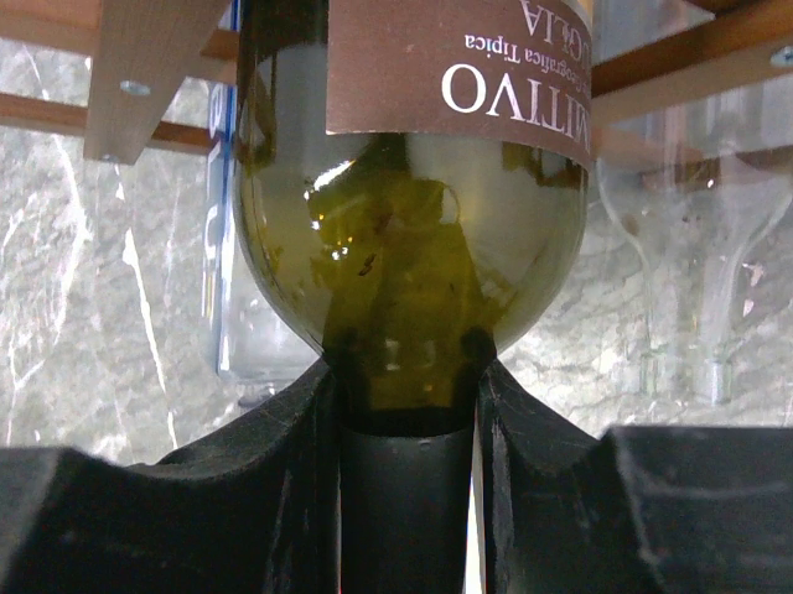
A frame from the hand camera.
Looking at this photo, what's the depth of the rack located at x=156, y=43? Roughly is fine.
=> 11 centimetres from the camera.
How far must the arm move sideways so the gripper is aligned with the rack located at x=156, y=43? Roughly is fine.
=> 5 centimetres to the left or so.
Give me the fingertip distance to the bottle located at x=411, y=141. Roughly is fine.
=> 8 centimetres away.
